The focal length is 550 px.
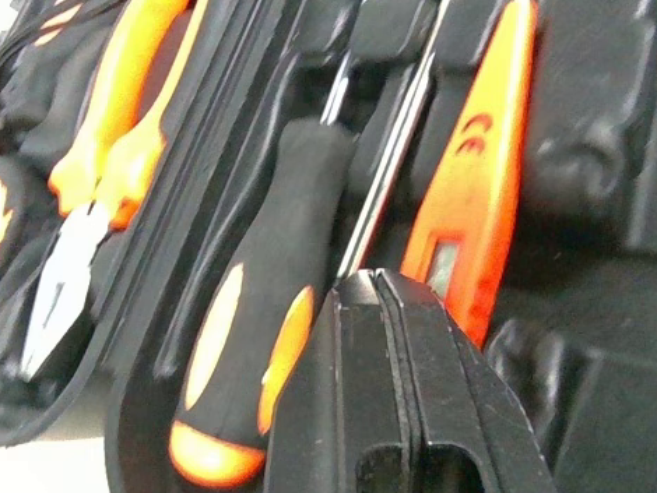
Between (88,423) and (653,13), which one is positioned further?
(88,423)

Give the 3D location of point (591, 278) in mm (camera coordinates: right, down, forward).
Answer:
(51, 6, 105)

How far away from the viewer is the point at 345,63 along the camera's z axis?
0.14m

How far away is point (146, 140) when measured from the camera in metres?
0.15

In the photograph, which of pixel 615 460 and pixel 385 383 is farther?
pixel 615 460

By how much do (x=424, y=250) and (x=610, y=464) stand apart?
5.0cm

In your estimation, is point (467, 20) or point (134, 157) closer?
point (467, 20)

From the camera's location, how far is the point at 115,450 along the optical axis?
0.11 metres

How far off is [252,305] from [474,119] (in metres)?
0.06

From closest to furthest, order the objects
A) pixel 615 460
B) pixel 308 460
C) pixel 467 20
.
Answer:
pixel 308 460 < pixel 615 460 < pixel 467 20

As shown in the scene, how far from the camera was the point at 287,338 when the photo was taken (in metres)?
0.12

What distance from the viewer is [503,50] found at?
0.353ft

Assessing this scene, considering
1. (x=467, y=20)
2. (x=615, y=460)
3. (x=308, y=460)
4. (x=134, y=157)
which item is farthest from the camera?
(x=134, y=157)

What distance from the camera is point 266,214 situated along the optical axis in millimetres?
129

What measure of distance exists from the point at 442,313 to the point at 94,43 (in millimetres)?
165

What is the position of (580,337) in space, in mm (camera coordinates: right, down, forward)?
(47, 17, 102)

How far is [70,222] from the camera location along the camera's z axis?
0.533ft

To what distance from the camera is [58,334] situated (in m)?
0.15

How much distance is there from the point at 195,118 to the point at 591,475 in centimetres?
12.2

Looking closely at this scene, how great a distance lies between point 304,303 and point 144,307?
39mm

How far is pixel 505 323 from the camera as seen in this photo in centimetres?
10.9

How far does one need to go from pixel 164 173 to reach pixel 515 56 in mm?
89

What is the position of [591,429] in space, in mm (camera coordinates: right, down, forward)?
(47, 33, 96)
